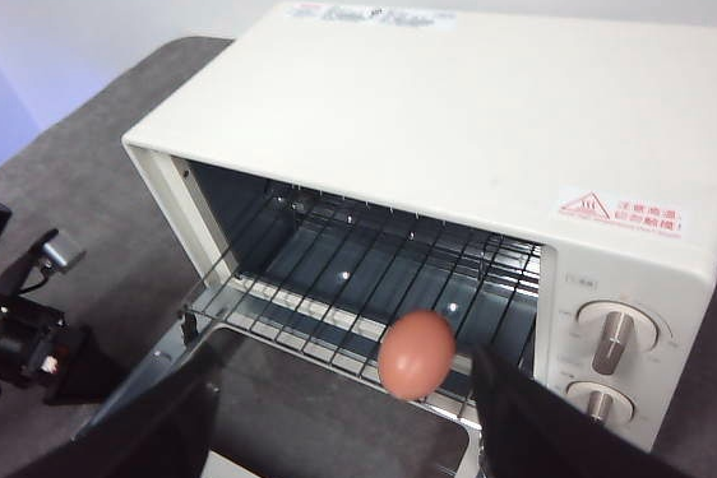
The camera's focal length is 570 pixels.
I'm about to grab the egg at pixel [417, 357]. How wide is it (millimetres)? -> 46 millimetres, roughly.
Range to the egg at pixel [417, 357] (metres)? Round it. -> Around 0.34 metres.
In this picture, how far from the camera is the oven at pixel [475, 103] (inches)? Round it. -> It's about 14 inches away.
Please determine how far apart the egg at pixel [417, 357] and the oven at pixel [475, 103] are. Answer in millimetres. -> Straight line: 155 millimetres.
